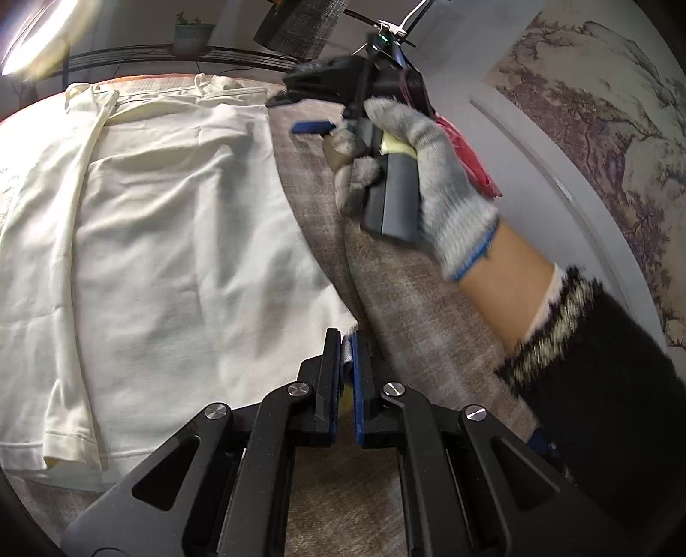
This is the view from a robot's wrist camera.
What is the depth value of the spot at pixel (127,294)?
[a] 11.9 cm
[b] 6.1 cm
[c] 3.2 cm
[a] 11.9 cm
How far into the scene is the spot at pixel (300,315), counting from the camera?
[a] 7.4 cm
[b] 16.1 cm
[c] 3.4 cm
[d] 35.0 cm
[b] 16.1 cm
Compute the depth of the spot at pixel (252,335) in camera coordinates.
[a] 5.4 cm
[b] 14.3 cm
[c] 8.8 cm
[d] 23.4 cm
[b] 14.3 cm
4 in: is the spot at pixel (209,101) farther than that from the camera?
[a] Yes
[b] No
[a] Yes
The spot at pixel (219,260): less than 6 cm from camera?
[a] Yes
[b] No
[b] No
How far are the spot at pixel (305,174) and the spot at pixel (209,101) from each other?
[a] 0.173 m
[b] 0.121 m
[a] 0.173 m
